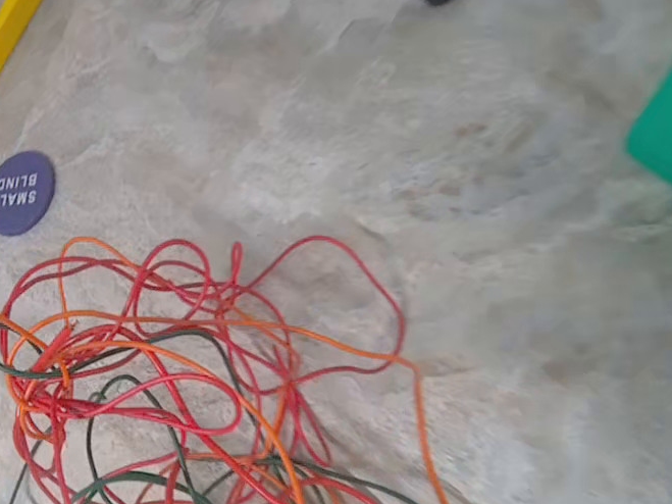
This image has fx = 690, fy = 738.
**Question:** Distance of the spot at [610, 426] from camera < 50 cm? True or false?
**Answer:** true

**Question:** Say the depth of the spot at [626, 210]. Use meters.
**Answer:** around 0.297 m

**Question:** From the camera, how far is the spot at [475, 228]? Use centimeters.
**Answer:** around 30.7 cm

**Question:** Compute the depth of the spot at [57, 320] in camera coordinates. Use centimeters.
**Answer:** around 33.7 cm

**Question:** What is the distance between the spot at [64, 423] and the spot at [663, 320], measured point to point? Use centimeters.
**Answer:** around 24.0 cm

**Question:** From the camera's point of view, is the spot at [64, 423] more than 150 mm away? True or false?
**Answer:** true

